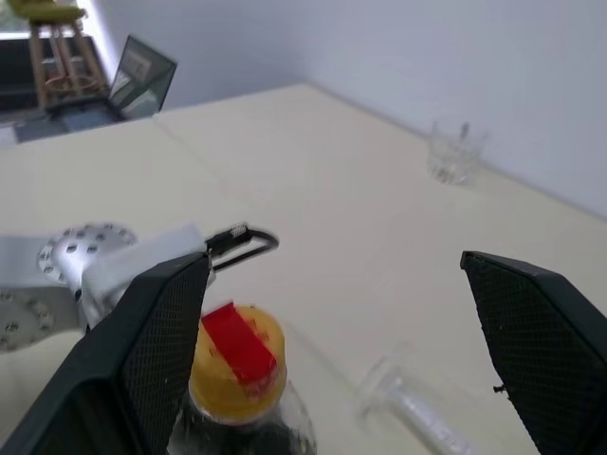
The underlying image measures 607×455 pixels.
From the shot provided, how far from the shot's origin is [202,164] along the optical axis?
58.6 cm

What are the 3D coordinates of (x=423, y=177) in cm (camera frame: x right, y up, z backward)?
(20.0, 8.0, -58.8)

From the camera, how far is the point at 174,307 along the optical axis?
0.08 meters

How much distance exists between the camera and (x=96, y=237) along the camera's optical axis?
0.24 meters

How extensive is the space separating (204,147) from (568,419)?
0.63m

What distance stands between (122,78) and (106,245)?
90.0 cm

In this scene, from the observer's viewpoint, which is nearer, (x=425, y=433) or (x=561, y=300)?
(x=561, y=300)

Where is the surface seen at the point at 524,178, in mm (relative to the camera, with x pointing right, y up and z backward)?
(359, 79, -584)

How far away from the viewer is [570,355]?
64mm

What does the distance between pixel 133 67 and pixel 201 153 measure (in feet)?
1.66

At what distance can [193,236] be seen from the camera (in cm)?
16.6

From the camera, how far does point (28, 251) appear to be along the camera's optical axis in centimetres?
23.1

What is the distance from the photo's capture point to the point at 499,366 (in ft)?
0.28

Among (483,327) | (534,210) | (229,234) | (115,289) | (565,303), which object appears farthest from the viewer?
(534,210)

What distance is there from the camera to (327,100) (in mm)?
843

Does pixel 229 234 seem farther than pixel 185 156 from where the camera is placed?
No

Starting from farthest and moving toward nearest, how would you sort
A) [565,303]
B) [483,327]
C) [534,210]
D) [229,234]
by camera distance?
[534,210], [229,234], [483,327], [565,303]

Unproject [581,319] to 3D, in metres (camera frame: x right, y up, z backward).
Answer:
(0.050, -0.016, -0.065)

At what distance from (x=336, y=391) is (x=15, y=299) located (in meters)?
0.23

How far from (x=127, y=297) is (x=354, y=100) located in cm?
79.4

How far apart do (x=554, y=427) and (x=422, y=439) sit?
9.58 inches

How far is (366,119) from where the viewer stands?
2.520 ft

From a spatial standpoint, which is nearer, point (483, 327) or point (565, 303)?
point (565, 303)
